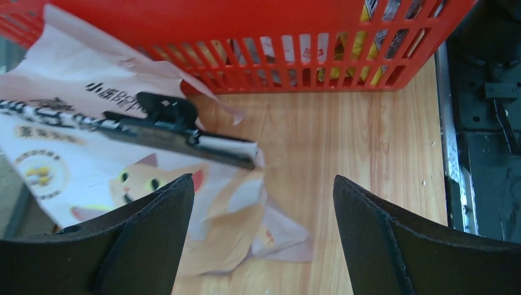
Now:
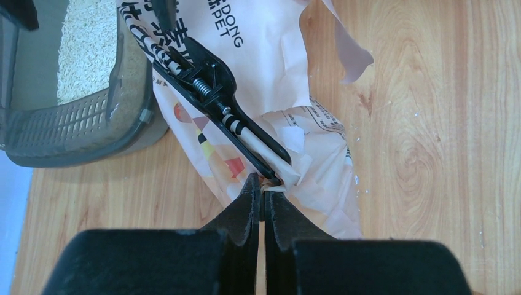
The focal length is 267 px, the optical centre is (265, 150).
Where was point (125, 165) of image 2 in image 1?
out of view
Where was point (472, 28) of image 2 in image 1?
[320, 217]
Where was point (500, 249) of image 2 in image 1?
out of view
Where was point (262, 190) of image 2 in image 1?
on the gripper
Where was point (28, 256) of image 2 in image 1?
out of view
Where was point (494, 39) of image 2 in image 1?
[335, 232]
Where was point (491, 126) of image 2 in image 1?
out of view
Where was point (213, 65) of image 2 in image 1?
moved
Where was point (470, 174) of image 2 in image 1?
out of view
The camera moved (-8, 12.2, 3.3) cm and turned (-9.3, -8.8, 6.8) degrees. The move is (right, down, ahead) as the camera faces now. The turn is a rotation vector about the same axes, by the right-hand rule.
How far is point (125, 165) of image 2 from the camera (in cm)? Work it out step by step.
Match in image 1: out of view, so can't triangulate
Depth ≈ 35.5 cm
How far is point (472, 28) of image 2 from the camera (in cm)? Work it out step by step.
Match in image 1: (320, 217)
Lens distortion: small
Corrected for the turn = (320, 217) rotated by (9.3, 8.8, -6.8) degrees = (368, 165)
Parallax in y = 165 - 28 = 137 px
Pixels from centre = 165 - 150 = 15 px
Depth = (focal length × move down - pixels from centre × move ahead) / parallax = (267 × 12.2 - 15 × 3.3) / 137 = (3257.4 - 49.5) / 137 = 3207.9 / 137 = 23.4 cm
